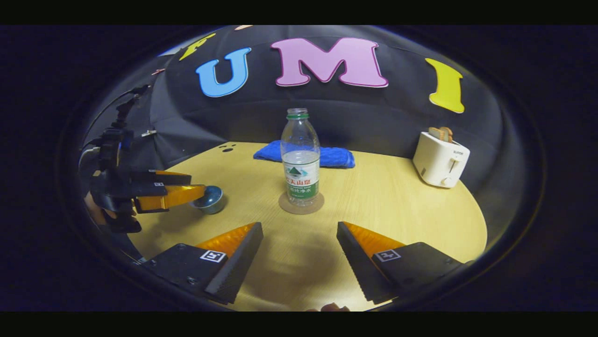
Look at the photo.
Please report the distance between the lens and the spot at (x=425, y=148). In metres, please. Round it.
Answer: Close to 0.36 m.
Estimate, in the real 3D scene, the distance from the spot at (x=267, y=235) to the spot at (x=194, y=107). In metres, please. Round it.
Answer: I'd say 0.85 m.
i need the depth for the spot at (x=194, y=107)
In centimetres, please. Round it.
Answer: The spot at (x=194, y=107) sits about 61 cm away.
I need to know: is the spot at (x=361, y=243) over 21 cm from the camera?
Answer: no
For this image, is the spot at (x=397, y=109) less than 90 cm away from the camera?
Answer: yes
